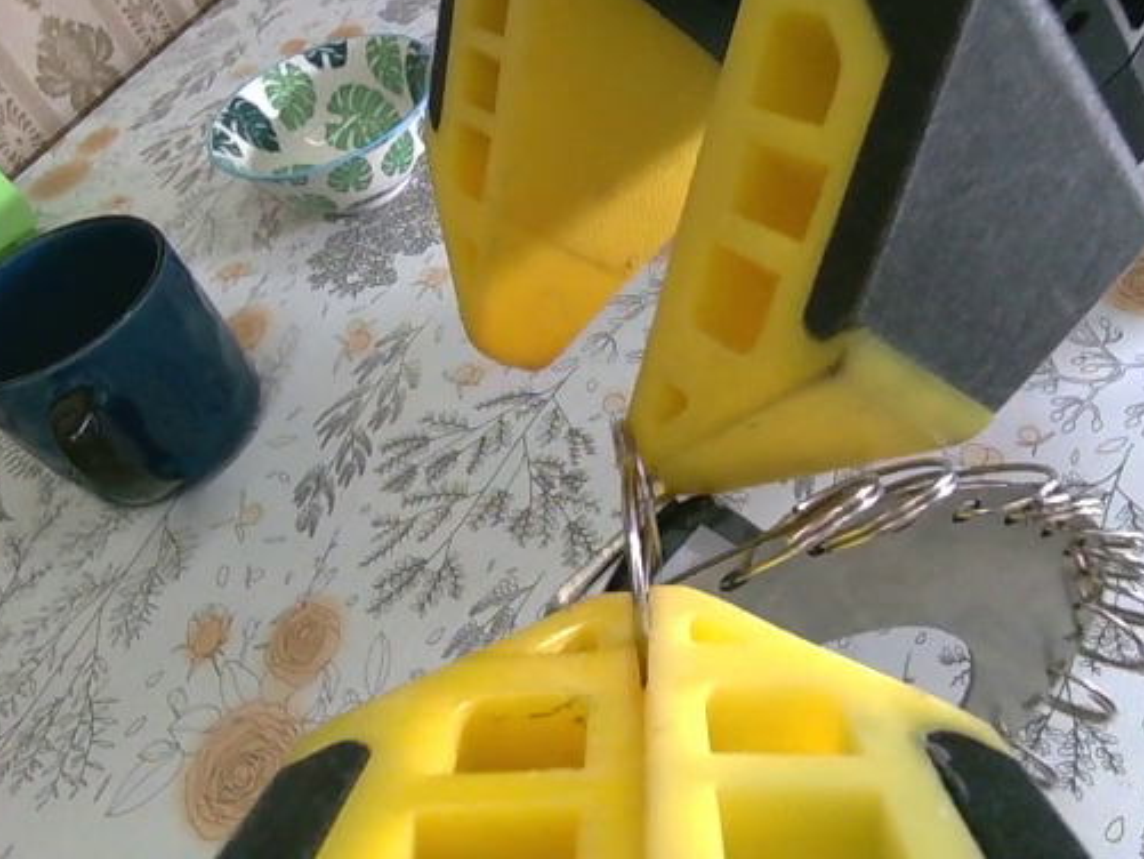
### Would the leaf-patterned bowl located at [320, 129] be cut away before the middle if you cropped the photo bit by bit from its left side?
Yes.

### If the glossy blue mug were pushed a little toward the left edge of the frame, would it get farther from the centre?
Yes.

